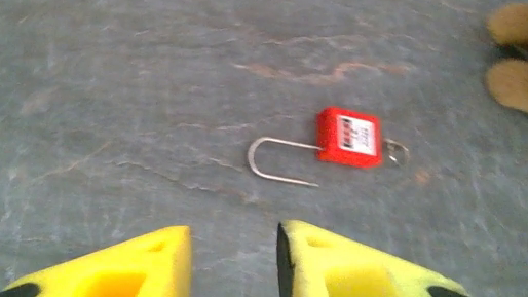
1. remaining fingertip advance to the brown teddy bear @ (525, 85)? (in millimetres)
Approx. 282 mm.
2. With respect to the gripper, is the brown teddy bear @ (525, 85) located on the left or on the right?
Right.
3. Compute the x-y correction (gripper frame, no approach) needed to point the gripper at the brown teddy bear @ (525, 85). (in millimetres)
Right by 276 mm and down by 86 mm.
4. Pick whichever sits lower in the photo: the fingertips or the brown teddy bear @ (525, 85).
The fingertips.
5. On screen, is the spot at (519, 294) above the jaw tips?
No.
